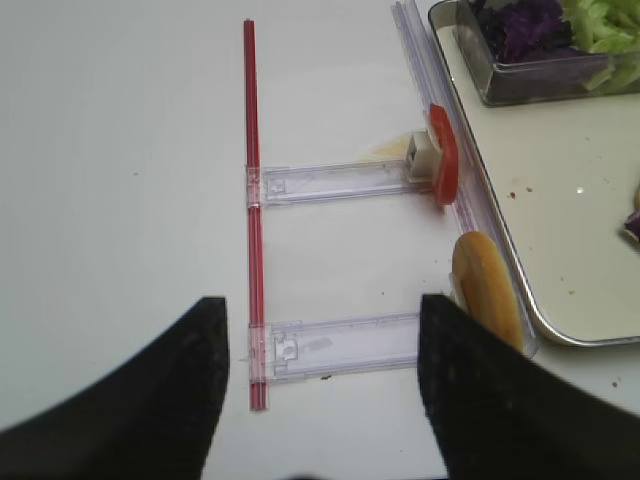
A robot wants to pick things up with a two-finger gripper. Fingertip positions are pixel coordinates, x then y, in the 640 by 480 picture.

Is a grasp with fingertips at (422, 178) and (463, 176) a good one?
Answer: Yes

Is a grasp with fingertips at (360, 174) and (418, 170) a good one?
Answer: No

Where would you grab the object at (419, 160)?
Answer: [[402, 173], [462, 172]]

